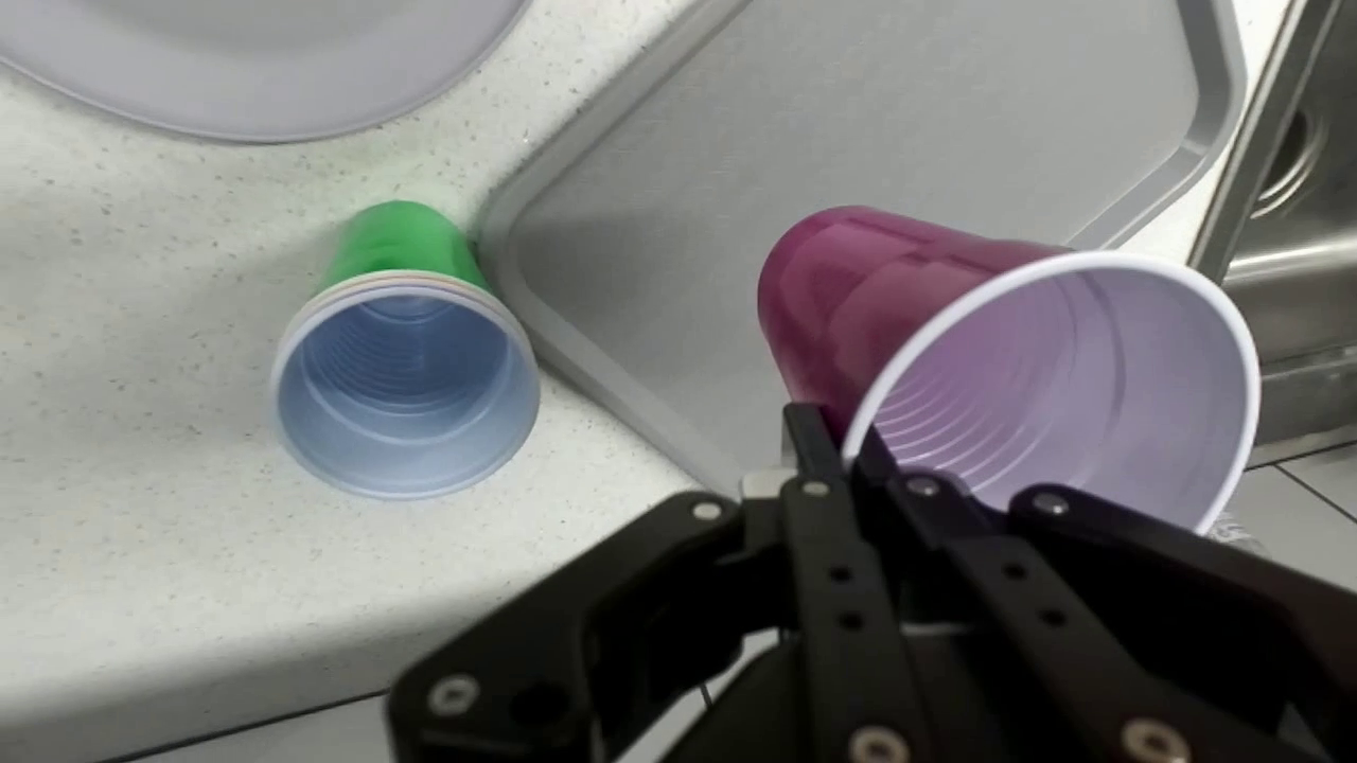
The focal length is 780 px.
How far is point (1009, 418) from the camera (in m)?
0.205
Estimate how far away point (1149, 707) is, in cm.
7.3
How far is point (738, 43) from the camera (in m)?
0.379
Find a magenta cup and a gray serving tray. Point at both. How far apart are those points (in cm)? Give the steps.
Magenta cup: at (1039, 364), depth ≈ 19.8 cm
Gray serving tray: at (1001, 118), depth ≈ 44.4 cm
Difference across the image ≈ 17.2 cm
Depth difference = 44.4 − 19.8 = 24.6 cm
Straight-line distance = √(difference across the image² + depth difference²) = √(17.2² + 24.6²) = 30.0 cm
